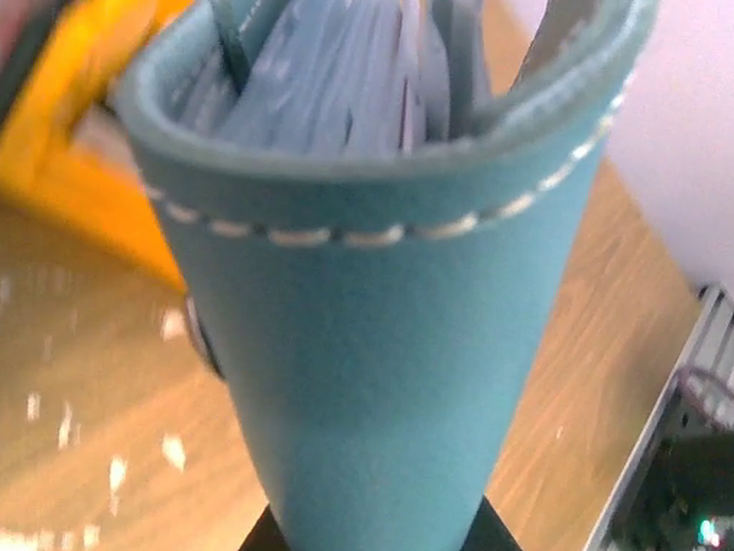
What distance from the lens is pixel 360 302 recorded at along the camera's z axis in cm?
3.5

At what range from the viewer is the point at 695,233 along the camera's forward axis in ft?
2.117

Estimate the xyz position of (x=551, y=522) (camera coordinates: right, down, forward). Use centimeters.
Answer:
(12.0, 16.1, 36.4)

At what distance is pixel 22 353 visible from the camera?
0.751 ft

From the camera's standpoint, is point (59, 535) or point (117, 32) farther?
point (117, 32)

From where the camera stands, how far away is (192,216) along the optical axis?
1.44 inches

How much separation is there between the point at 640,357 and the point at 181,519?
1.392 ft

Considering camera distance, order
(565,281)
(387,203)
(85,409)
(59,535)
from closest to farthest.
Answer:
(387,203)
(59,535)
(85,409)
(565,281)

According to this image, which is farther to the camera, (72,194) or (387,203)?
(72,194)

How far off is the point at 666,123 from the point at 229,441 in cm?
58.1

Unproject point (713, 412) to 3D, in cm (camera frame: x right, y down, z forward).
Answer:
(33.3, 13.2, 53.2)

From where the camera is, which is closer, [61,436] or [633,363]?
[61,436]

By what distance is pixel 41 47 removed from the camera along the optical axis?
208mm

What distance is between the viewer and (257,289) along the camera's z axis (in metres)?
0.037

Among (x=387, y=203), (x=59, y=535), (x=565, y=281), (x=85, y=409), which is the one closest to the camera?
(x=387, y=203)

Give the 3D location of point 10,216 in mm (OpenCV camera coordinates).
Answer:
(-154, -26, 246)

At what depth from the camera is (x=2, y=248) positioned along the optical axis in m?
0.240

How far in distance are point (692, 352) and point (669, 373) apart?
2.49 inches

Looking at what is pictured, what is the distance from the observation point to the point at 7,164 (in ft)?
0.718

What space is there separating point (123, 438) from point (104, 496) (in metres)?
0.023

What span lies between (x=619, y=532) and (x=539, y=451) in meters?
0.085

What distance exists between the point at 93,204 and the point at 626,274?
1.595 feet

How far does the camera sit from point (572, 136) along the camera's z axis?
0.115 feet
